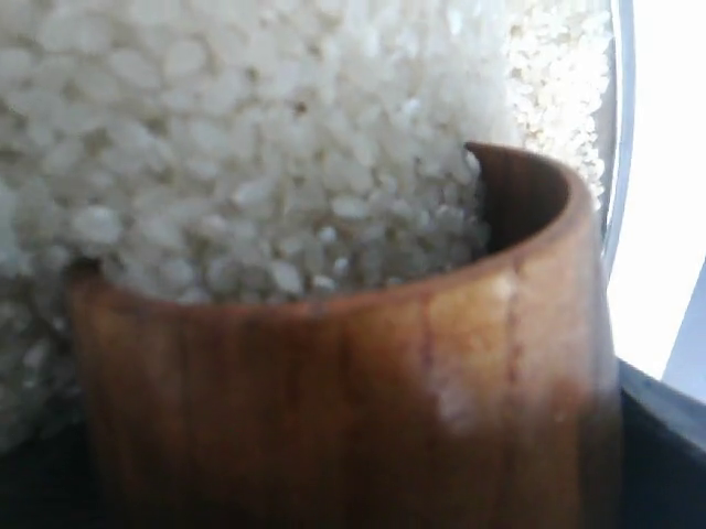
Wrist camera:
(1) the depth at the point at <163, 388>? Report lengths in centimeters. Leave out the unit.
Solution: 5.9
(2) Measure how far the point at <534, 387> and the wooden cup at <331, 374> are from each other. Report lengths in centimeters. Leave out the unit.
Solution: 2.5
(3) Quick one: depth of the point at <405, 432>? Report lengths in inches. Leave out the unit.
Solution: 2.3
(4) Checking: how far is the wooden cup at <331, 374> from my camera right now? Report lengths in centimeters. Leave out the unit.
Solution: 5.6
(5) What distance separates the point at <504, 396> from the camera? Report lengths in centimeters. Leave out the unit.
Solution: 6.1
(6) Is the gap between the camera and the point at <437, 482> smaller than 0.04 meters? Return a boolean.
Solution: false
